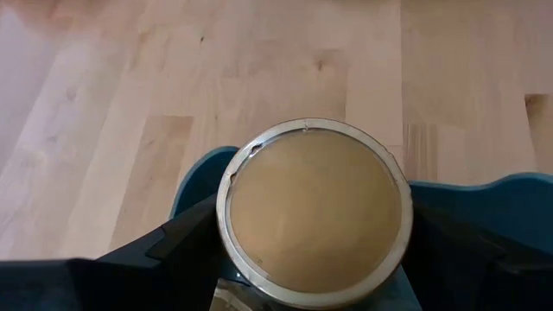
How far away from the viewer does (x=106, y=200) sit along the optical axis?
249mm

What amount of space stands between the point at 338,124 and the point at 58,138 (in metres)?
0.306

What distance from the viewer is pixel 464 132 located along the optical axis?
22.5 centimetres

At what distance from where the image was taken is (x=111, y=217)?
24.2cm

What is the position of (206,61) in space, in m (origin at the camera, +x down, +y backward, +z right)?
(-0.099, -0.287, -0.074)

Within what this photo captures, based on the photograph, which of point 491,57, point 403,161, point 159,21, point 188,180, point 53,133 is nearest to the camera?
point 188,180

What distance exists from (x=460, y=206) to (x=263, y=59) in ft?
0.687

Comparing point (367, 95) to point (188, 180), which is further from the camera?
point (367, 95)

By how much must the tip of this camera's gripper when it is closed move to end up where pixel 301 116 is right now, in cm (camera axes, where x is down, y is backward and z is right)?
(-5.6, -14.0, 1.0)

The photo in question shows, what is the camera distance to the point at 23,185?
267 mm

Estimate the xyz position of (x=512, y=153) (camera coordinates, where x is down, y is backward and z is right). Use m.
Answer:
(-0.004, -0.215, 0.181)

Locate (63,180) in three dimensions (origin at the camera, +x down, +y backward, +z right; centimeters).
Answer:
(2.1, -26.2, -20.4)

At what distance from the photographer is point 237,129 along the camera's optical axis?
254mm

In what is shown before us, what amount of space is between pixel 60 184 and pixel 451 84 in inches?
14.48

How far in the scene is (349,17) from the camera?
0.281 metres

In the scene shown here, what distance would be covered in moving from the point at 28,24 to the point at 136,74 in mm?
186

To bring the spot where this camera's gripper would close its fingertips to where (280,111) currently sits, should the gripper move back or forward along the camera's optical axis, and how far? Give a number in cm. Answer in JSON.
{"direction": "forward", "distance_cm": 14.5}

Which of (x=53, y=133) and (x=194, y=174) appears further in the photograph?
(x=53, y=133)

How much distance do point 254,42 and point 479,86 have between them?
210 millimetres

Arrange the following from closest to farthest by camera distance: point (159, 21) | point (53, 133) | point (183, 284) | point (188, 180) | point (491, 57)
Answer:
1. point (183, 284)
2. point (188, 180)
3. point (491, 57)
4. point (53, 133)
5. point (159, 21)

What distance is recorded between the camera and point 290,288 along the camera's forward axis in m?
0.076

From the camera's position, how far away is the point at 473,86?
238 millimetres

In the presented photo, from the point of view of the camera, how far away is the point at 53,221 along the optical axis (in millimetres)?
249

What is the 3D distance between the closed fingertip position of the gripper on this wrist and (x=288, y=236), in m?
0.028

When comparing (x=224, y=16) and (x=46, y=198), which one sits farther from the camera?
(x=224, y=16)

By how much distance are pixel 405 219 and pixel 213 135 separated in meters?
0.204

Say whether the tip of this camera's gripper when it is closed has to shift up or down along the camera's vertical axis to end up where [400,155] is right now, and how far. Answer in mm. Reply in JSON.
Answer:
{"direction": "up", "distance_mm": 21}
